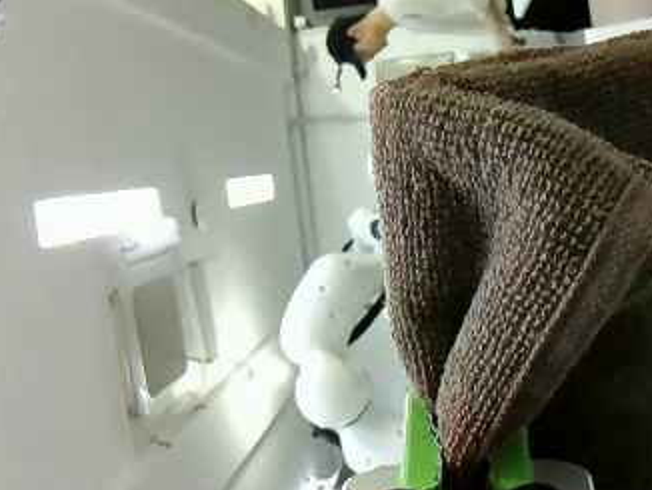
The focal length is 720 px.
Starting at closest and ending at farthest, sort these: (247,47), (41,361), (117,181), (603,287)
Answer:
(603,287), (41,361), (117,181), (247,47)

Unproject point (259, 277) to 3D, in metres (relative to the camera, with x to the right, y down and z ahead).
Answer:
(-0.456, 0.217, 4.933)

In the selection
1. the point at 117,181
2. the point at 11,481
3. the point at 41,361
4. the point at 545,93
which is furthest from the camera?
the point at 117,181

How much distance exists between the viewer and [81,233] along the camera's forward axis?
9.374 feet

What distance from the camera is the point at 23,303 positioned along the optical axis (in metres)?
2.42

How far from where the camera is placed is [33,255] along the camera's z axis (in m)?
2.52

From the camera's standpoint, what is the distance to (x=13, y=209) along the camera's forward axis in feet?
7.96

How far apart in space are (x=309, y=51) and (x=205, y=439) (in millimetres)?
3592

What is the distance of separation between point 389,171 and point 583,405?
0.188ft

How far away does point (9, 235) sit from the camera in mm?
2390

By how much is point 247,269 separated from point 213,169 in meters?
0.72

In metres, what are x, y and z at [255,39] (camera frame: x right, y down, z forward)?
(-0.572, -1.568, 5.465)

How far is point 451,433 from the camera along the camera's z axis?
0.384 ft

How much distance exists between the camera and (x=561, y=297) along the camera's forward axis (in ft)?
0.35

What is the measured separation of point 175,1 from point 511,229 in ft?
13.88

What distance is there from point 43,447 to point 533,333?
261.2 centimetres

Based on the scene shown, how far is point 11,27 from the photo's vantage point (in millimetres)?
2455

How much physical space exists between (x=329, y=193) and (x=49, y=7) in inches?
143.55

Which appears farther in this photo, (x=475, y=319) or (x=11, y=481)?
(x=11, y=481)

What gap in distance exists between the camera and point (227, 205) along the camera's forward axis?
4.55 m

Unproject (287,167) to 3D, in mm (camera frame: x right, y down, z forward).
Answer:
(-324, -629, 5926)

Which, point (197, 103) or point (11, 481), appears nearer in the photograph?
point (11, 481)

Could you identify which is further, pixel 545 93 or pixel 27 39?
pixel 27 39
